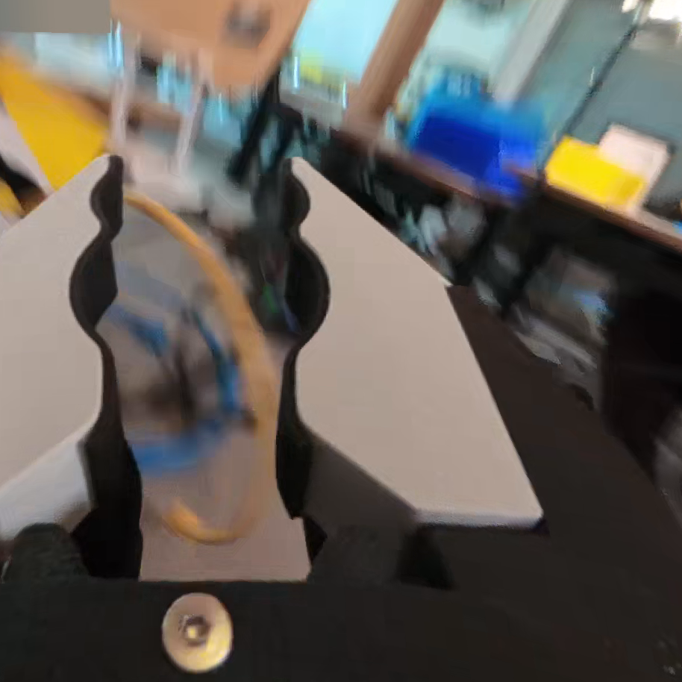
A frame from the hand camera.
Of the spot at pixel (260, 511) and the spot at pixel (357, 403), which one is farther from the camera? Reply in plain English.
Comparing the spot at pixel (357, 403) with the spot at pixel (260, 511), the object at greater depth is the spot at pixel (260, 511).
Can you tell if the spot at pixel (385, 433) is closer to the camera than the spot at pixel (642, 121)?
Yes
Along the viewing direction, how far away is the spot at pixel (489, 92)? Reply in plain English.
From the lens, the spot at pixel (489, 92) is about 398.9 centimetres away.
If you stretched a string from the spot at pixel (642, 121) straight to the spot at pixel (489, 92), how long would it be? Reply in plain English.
Measured point to point, the spot at pixel (642, 121) and the spot at pixel (489, 92) are 85.1 centimetres apart.
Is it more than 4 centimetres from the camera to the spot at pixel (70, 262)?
Yes
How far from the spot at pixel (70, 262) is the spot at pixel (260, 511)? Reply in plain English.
Going straight from the spot at pixel (260, 511) to the spot at pixel (70, 262) covers 27.8 centimetres.
